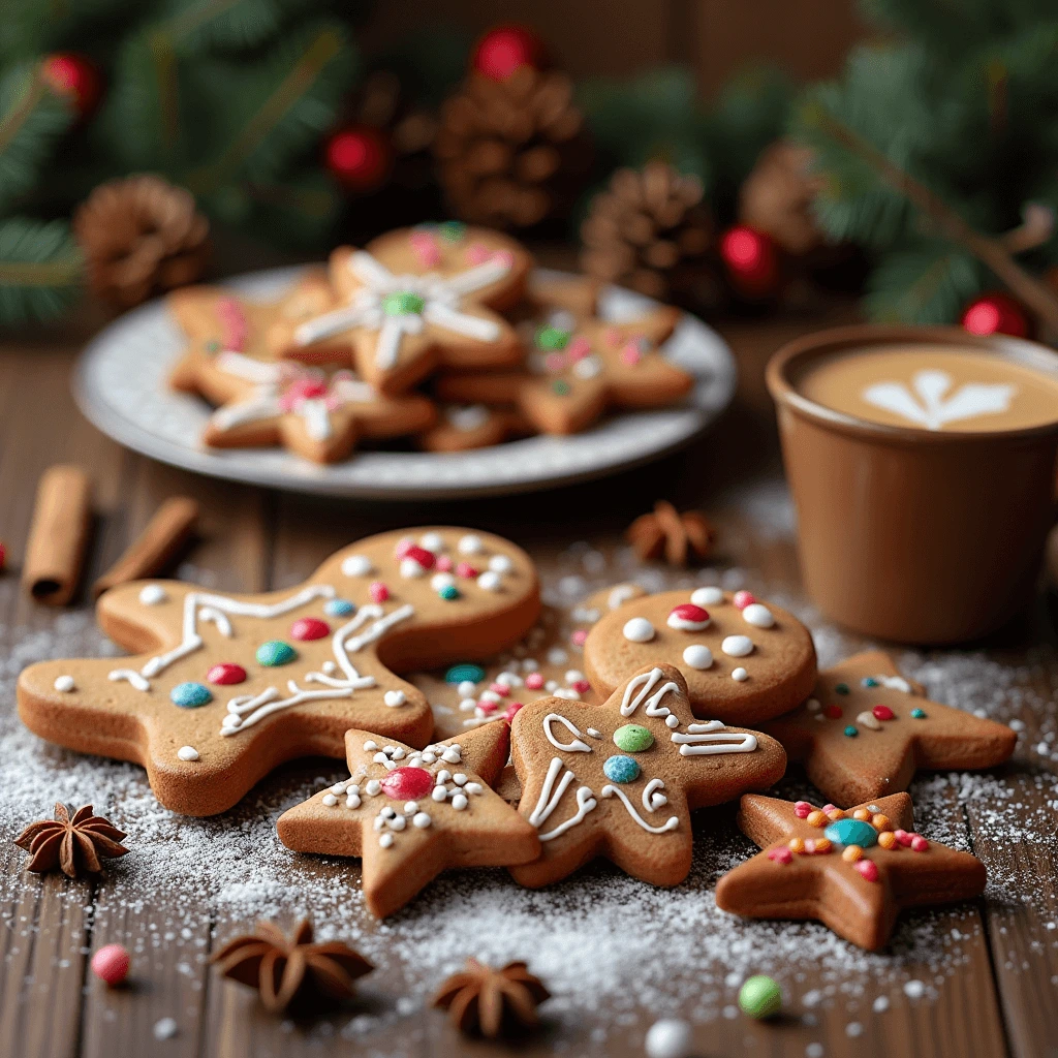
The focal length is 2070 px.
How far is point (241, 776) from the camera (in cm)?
48.3
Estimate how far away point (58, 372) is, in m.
0.709
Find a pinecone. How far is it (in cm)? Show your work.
Position in the image: (512, 148)
Edge pixels: (476, 222), (548, 72)
Apparent span = √((548 - 476)² + (222 - 72)²) = 166 px
True span ≈ 6.3 cm
Distance from the camera = focal length · true span / apparent span = 2070 · 6.3 / 166 = 78.6 cm
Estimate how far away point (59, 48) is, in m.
0.750
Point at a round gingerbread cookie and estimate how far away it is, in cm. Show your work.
Position in the image: (709, 651)
Edge pixels: (588, 633), (814, 667)
Apparent span = √((814 - 588)² + (667 - 633)²) = 229 px
True span ≈ 5.6 cm
Distance from the camera = focal length · true span / apparent span = 2070 · 5.6 / 229 = 50.6 cm
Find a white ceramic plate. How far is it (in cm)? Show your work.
Position in the image: (381, 475)
Edge pixels: (74, 396), (704, 428)
Apparent span = √((704 - 74)² + (428 - 396)²) = 631 px
True span ≈ 18.7 cm
Distance from the camera = focal length · true span / apparent span = 2070 · 18.7 / 631 = 61.3 cm
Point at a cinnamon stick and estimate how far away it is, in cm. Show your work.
Position in the image: (57, 535)
Edge pixels: (48, 604), (68, 465)
Apparent span = √((68 - 48)² + (604 - 465)²) = 140 px
True span ≈ 4.0 cm
Distance from the camera = focal length · true span / apparent span = 2070 · 4.0 / 140 = 59.1 cm
